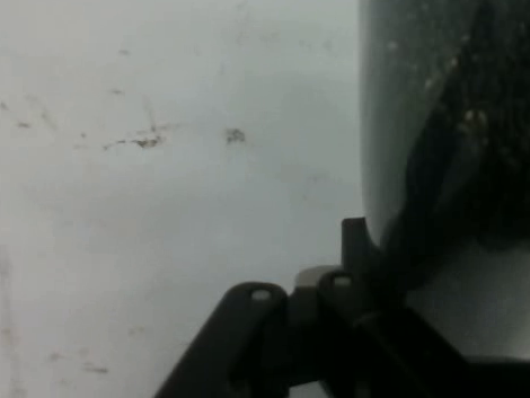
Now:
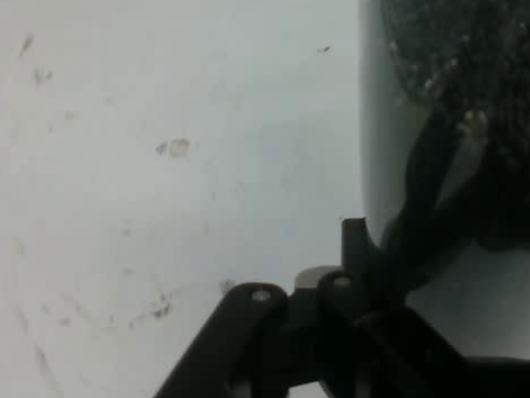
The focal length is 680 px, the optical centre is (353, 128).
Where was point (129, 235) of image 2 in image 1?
[127, 56]
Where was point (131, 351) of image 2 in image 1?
[98, 177]
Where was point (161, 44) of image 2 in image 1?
out of view
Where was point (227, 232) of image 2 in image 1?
[246, 81]
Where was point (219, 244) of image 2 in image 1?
[234, 90]
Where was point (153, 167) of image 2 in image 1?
out of view
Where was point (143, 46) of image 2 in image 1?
out of view
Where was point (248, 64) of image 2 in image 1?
out of view
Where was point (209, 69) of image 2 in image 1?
out of view
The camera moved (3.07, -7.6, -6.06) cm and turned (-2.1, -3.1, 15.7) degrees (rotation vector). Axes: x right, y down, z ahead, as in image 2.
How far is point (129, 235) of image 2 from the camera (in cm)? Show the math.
Match in image 1: (127, 56)
Lens distortion: small
Corrected for the turn = (127, 56) rotated by (2.1, 3.1, -15.7) degrees = (152, 91)
Parallax in y = 91 − 235 = -144 px
Pixels from centre = 91 − 128 = -37 px
Depth = (focal length × move down − pixels from centre × move ahead) / parallax = (680 × (-7.6) − (-37) × (-6.06)) / (-144) = (-5168 − 224.22) / (-144) = -5392.22 / (-144) = 37.4 cm
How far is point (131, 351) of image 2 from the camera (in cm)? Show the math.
Match in image 1: (98, 177)
Lens distortion: small
Corrected for the turn = (98, 177) rotated by (2.1, 3.1, -15.7) degrees = (158, 212)
Parallax in y = 212 − 351 = -139 px
Pixels from centre = 212 − 128 = 84 px
Depth = (focal length × move down − pixels from centre × move ahead) / parallax = (680 × (-7.6) − 84 × (-6.06)) / (-139) = (-5168 − (-509.04)) / (-139) = -4658.96 / (-139) = 33.5 cm
